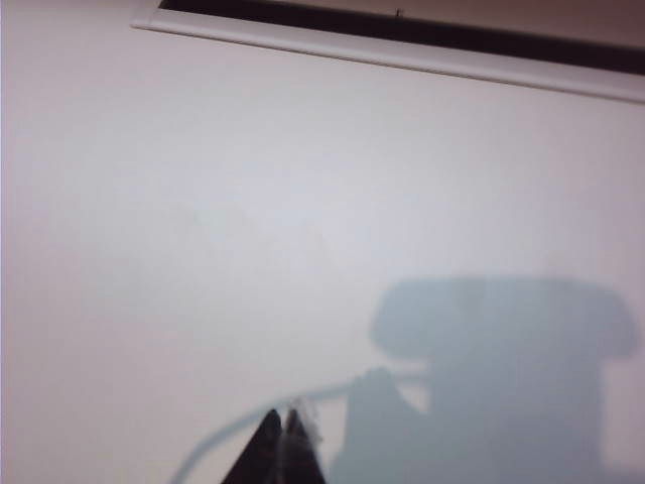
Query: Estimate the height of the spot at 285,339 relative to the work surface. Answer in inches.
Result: 0.0 inches.
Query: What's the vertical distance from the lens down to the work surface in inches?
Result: 6.3 inches.
